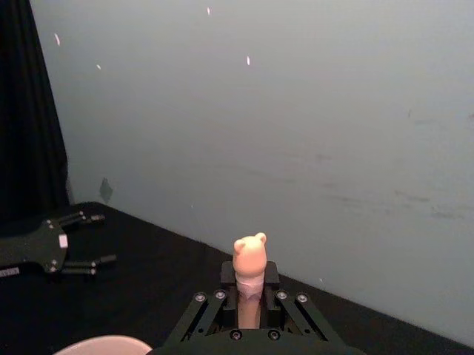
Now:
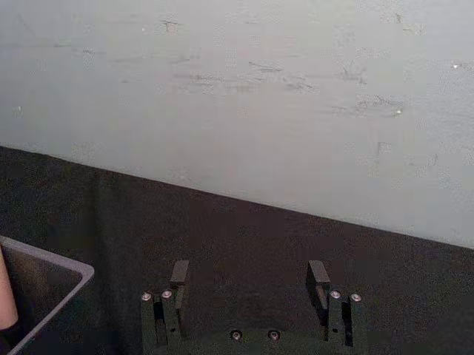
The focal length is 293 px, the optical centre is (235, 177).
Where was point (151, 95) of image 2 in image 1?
[301, 208]
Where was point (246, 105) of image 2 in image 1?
[391, 226]
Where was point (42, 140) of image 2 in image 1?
[205, 231]
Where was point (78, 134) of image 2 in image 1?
[234, 230]
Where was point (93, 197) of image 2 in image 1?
hidden
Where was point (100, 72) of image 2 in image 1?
[260, 187]
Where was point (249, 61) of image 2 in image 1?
[397, 190]
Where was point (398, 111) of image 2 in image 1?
out of view
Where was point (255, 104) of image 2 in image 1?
[401, 227]
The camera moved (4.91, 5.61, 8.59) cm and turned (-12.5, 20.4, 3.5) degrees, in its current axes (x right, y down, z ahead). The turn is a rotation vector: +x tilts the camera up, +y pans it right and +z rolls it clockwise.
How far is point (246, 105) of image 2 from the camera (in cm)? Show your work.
In image 1: (391, 226)
Lens distortion: small
With the camera's turn undone = (391, 226) rotated by (12.5, -20.4, -3.5) degrees = (274, 154)
Parallax in y = 154 − 105 = 49 px
Pixels from centre = 154 − 177 = -23 px
Depth = (focal length × move down − pixels from centre × move ahead) / parallax = (293 × 5.61 − (-23) × 8.59) / 49 = (1643.73 − (-197.57)) / 49 = 1841.3 / 49 = 37.6 cm
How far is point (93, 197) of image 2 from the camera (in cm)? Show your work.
In image 1: hidden, so can't triangulate
Depth by eye ≈ 39.3 cm
